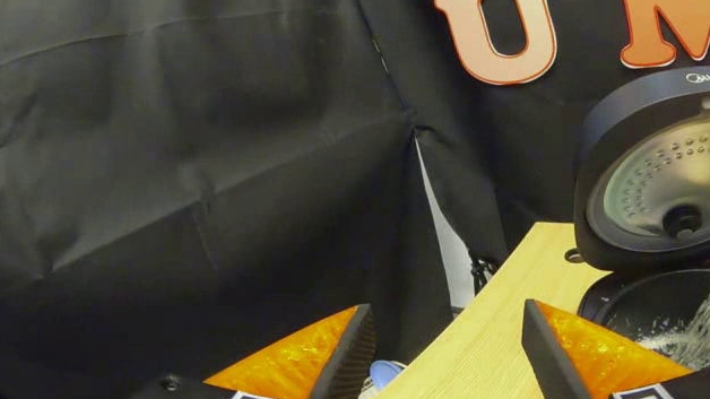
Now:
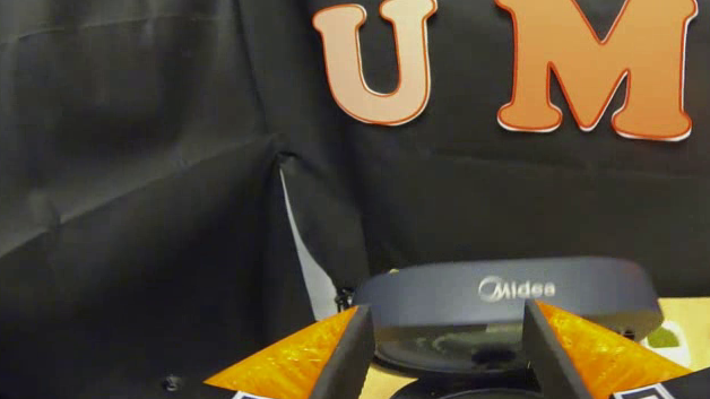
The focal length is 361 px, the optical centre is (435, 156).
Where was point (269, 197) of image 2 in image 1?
[408, 168]
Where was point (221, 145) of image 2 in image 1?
[363, 120]
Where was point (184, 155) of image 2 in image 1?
[331, 128]
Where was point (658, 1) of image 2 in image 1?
out of view
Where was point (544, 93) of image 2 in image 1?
[656, 32]
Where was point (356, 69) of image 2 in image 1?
[484, 37]
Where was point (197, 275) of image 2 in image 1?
[345, 243]
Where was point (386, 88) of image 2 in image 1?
[514, 50]
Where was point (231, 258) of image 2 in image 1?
[376, 228]
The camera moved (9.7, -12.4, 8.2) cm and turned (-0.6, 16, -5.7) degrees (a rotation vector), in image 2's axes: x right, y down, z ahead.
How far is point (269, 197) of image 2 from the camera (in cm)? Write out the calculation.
Match in image 1: (408, 168)
Lens distortion: too large to triangulate
Depth: about 101.7 cm
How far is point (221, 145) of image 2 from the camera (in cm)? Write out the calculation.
Match in image 1: (363, 120)
Lens distortion: too large to triangulate
Depth: about 81.8 cm
